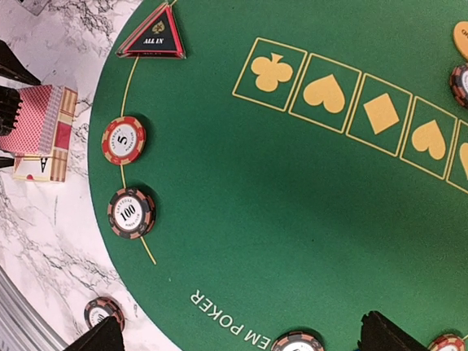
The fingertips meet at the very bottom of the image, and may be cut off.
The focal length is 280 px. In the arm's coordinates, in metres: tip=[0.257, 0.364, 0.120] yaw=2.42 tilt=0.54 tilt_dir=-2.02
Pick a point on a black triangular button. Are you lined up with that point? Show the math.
Black triangular button: pixel (155, 38)
Going straight down, the gripper lands at: (264, 273)
Error right in the picture ≈ -0.090 m
Error up in the picture ≈ 0.196 m
Picture right, in the arm's axes = (cos(yaw), sin(yaw)) = (cos(2.42), sin(2.42)) = (-0.751, 0.661)
Picture up, in the arm's axes = (-sin(yaw), cos(yaw)) = (-0.661, -0.751)
Move = error right × picture right + error up × picture up = -0.090 × (-0.751, 0.661) + 0.196 × (-0.661, -0.751) = (-0.062, -0.207) m
New position = tip + move = (0.257, 0.364) + (-0.062, -0.207) = (0.195, 0.157) m
Distance to move = √((-0.062)² + (-0.207)²) = 0.216 m
Lined up (within 0.02 m)? 0.216 ≥ 0.02, so no
